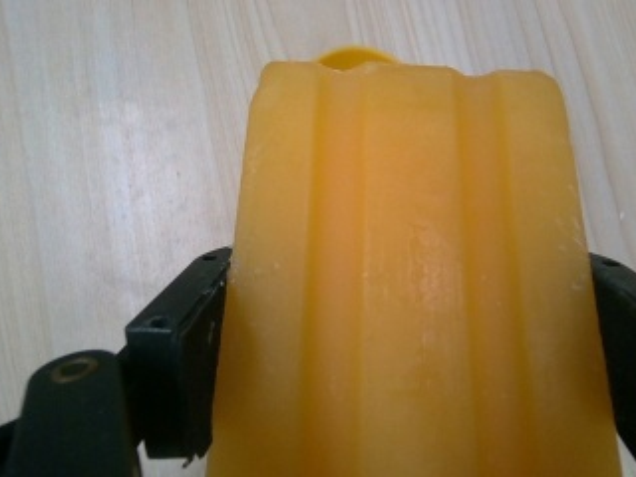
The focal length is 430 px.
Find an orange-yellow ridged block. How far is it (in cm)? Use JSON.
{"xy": [414, 366], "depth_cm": 7.2}
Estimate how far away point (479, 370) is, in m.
0.073
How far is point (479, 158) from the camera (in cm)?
8.3
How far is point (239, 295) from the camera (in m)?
0.076
